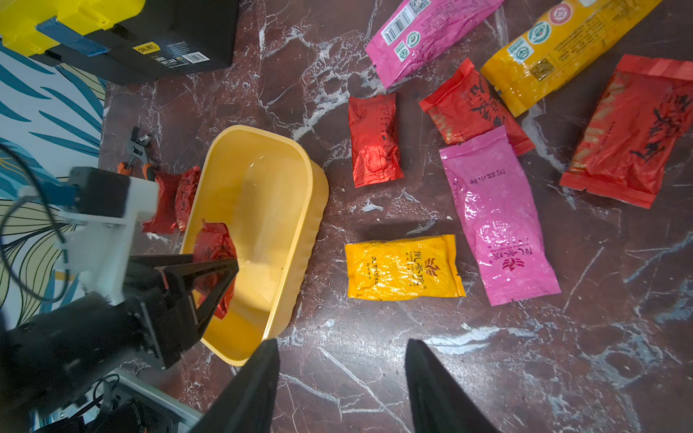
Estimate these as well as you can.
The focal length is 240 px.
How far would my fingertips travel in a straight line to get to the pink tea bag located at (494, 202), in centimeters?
~17.8 centimeters.
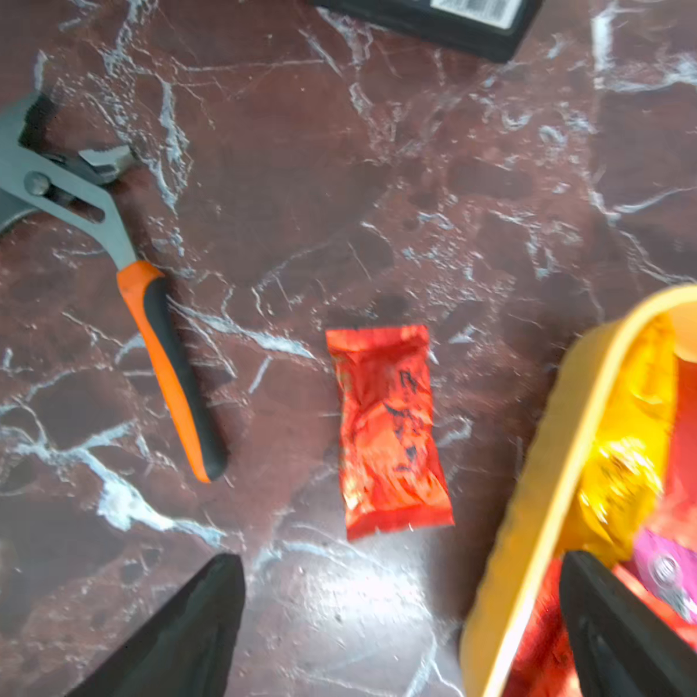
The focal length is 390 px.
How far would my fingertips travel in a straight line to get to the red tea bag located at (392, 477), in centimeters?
~9.4 centimeters.
